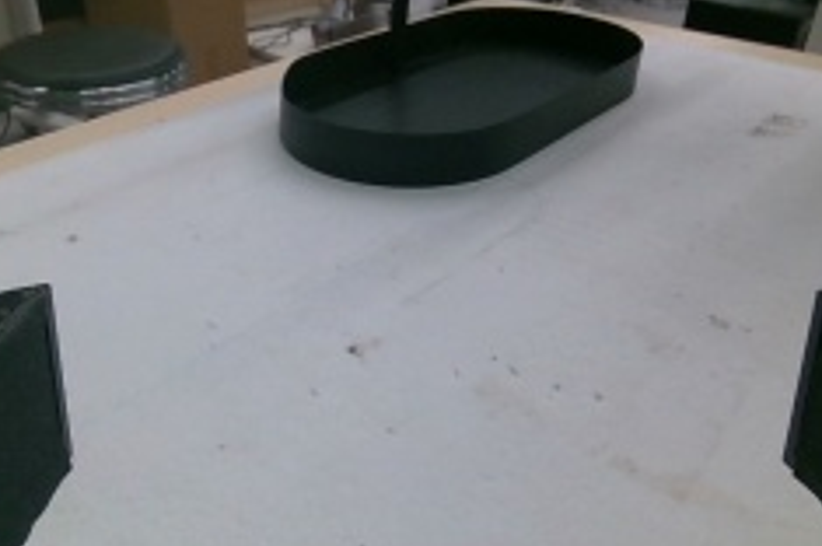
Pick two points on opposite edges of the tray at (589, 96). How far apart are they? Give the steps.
Actual size ~ 22.9 cm
Edges: (281, 98), (627, 98)
Apparent size = 627 - 281 = 346 px
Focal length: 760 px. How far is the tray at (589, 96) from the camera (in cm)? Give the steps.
Depth = focal length * actual size / apparent size = 760 * 22.9 / 346 = 50.3 cm
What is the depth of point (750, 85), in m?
0.547
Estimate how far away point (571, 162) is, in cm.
42.5
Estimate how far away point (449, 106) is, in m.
0.495
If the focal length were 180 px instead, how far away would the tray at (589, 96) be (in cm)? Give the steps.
Depth = focal length * actual size / apparent size = 180 * 22.9 / 346 = 11.9 cm
